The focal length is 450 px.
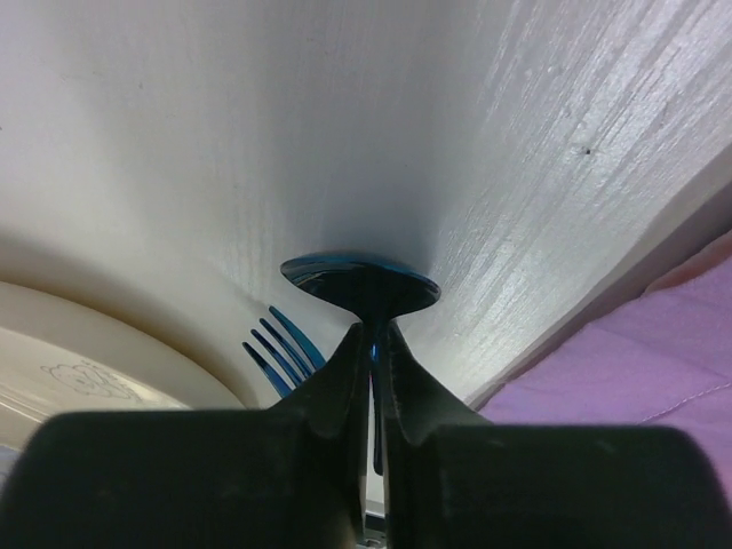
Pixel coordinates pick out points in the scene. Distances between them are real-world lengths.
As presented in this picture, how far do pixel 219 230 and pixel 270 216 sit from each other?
0.02 metres

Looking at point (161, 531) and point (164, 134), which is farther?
point (164, 134)

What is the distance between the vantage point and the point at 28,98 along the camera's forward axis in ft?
0.32

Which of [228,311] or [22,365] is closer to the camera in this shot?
[228,311]

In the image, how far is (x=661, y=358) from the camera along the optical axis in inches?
4.87

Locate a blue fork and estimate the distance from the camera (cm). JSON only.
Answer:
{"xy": [280, 349], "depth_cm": 16.2}

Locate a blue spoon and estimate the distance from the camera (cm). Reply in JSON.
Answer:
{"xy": [360, 283], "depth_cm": 12.0}

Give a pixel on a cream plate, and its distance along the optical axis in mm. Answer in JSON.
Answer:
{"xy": [92, 355], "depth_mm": 143}

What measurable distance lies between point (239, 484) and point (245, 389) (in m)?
0.18

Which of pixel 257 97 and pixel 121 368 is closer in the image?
pixel 257 97

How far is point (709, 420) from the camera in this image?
0.473ft

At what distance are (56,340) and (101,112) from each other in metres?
0.08

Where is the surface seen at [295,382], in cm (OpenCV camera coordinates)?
(-2.9, 4.1, 17.3)

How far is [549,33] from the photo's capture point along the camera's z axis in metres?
0.07

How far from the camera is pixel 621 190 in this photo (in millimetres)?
87

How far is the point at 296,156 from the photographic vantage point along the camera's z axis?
95 mm

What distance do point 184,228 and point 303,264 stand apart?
34 mm

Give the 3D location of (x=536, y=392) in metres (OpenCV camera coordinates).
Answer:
(0.056, 0.040, 0.151)

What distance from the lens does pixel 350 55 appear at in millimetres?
77

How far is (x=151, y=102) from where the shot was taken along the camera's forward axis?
9.1 centimetres
